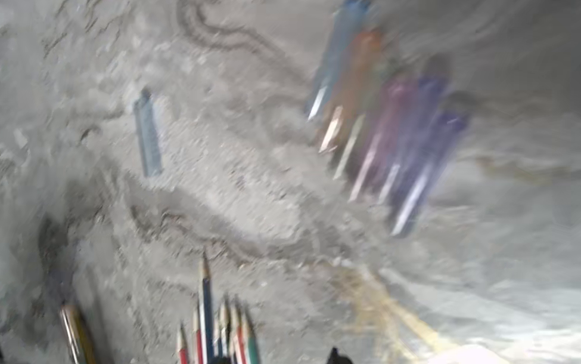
1. Who is nearer to the camera, the spot at x=305, y=210 or the spot at x=346, y=39?
spot at x=346, y=39
2. Give me the depth of the spot at x=134, y=43. I need it in centimetres. Number only.
24.8
3. The spot at x=29, y=95 is how far from the camera (centimetres)? Number only.
37.5
